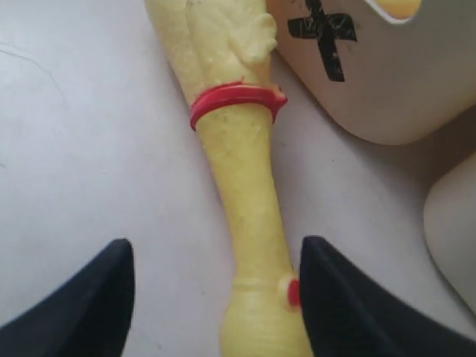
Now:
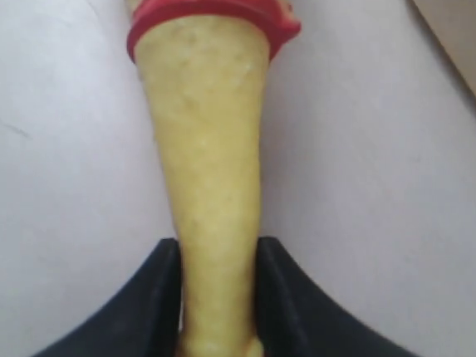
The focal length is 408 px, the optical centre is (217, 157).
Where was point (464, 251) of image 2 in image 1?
[319, 199]
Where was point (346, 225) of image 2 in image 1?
hidden
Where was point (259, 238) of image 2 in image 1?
on the gripper
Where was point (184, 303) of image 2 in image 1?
moved
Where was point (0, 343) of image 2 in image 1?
[4, 314]
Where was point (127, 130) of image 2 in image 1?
[75, 153]
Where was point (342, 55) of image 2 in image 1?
hidden
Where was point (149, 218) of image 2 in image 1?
[100, 212]
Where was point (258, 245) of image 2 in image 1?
on the gripper
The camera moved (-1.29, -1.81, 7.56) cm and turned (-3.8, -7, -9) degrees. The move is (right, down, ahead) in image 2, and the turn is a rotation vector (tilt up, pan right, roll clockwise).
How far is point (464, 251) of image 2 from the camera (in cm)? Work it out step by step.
In image 1: (319, 199)
Lens distortion: small
Without the rotation = (319, 199) rotated by (3.8, 7, 9) degrees = (367, 193)
Disparity in x = 367 − 464 = -97 px
Pixels from centre = 367 − 217 = 150 px
Depth = (focal length × move right − pixels from centre × move ahead) / disparity = (408 × (-1.29) − 150 × 7.56) / (-97) = (-526.32 − 1134) / (-97) = -1660.32 / (-97) = 17.1 cm
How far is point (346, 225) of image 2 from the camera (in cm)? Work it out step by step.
In image 1: hidden, so can't triangulate
Depth ≈ 17.4 cm
